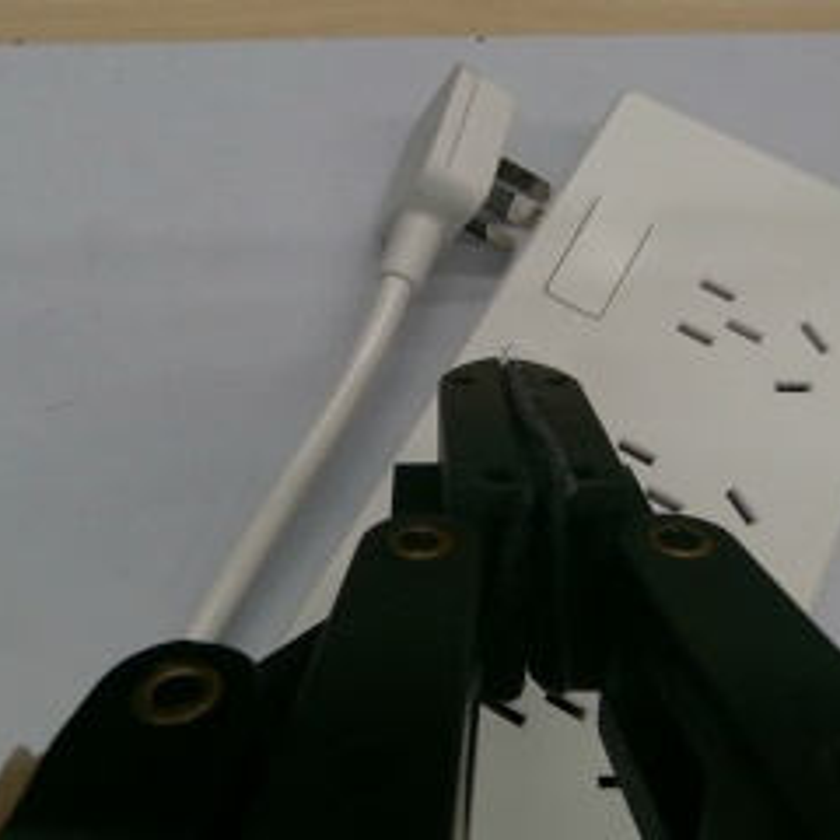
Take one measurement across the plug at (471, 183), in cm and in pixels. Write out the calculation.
Actual size ≈ 4.5 cm
Edges: (426, 275), (514, 99)
Apparent size = sqrt((514 - 426)^2 + (275 - 99)^2) = 197 px
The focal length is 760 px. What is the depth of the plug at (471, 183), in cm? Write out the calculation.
Depth = focal length * actual size / apparent size = 760 * 4.5 / 197 = 17.4 cm
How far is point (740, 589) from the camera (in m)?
0.069
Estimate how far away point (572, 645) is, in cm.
8.2
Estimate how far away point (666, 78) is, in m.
0.218
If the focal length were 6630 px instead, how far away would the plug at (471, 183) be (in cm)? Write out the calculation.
Depth = focal length * actual size / apparent size = 6630 * 4.5 / 197 = 151.4 cm
